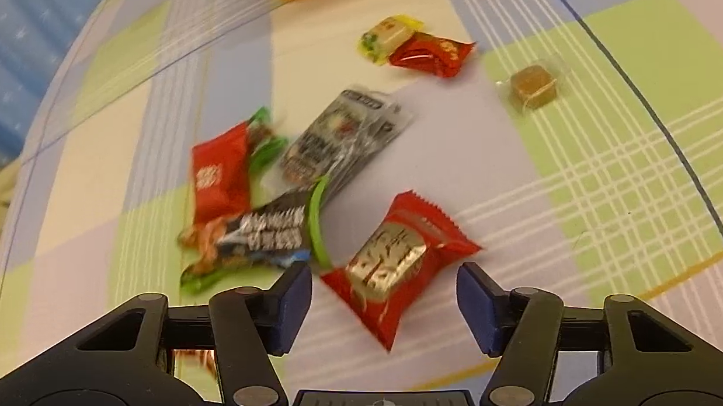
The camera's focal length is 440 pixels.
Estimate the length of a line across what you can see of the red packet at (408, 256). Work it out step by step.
Real size ≈ 6.1 cm
Opposite edges: (354, 313), (448, 215)
Size in pixels = √((448 − 354)² + (313 − 215)²) = 136 px
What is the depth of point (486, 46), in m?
0.270
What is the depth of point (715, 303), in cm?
14.2
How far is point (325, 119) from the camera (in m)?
0.252
